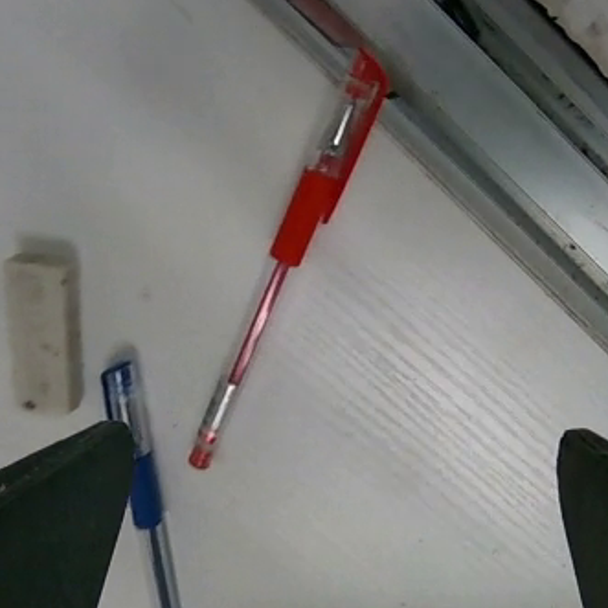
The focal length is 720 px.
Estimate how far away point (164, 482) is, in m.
0.26
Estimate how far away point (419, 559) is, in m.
0.26
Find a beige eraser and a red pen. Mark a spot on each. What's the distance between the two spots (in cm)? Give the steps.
Beige eraser: pixel (37, 280), depth ≈ 22.8 cm
Red pen: pixel (320, 188), depth ≈ 21.0 cm
Gap across the image ≈ 9.5 cm
Depth gap = 22.8 - 21.0 = 1.8 cm
Distance = √(gap across the image² + depth gap²) = √(9.5² + 1.8²) = 9.7 cm
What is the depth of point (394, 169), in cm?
21.3
